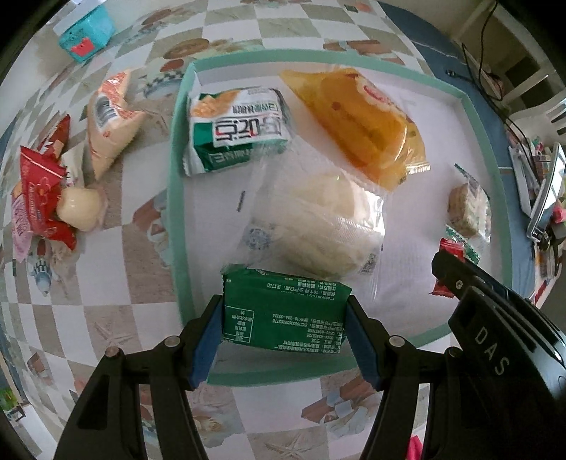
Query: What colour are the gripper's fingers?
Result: Black
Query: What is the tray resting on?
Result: The tray is on a patterned tablecloth with a patchwork of floral squares.
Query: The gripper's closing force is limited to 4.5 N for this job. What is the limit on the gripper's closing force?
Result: 4.5 N
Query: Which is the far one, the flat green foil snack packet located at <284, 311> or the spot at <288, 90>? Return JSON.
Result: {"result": "spot at <288, 90>"}
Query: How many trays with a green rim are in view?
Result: One tray
